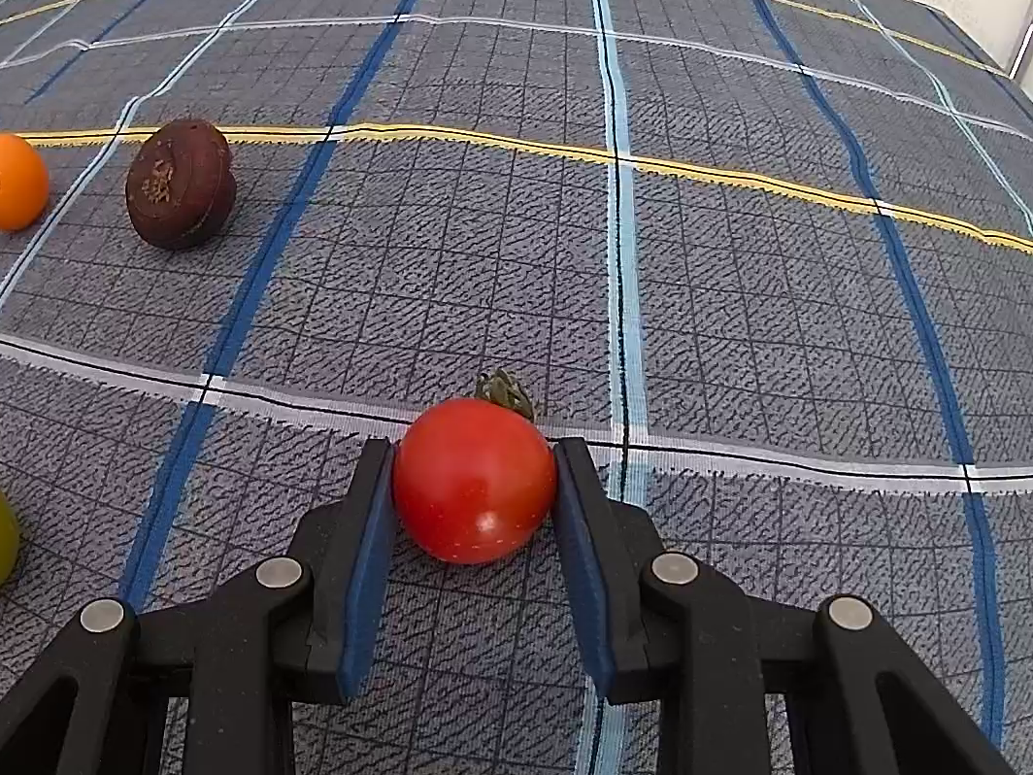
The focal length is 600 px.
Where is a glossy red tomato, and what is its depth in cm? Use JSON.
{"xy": [474, 480], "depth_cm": 10.2}
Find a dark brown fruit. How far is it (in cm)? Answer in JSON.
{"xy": [183, 198], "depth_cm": 16.0}
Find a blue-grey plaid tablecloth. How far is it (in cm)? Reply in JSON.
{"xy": [768, 279], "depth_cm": 16.3}
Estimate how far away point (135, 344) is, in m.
0.15
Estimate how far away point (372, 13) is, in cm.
28.5
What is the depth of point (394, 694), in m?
0.10
